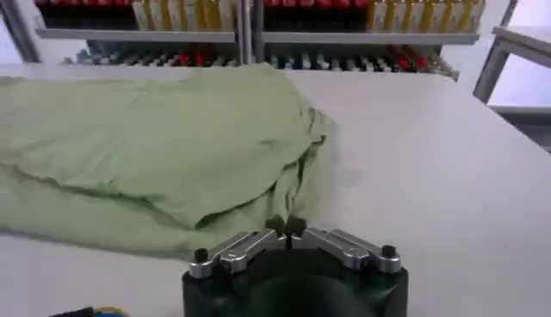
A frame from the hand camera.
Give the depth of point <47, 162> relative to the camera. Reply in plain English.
Estimated at 30.6 cm.
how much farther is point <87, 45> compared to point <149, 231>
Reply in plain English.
Something like 142.5 cm.
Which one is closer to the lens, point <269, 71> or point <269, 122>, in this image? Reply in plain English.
Point <269, 122>, it seems.
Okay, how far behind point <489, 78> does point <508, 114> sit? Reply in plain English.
The gap is 91.3 cm.
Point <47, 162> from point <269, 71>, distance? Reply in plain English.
I get 37.4 cm.
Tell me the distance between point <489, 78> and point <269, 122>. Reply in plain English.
Best guess: 109.6 cm.
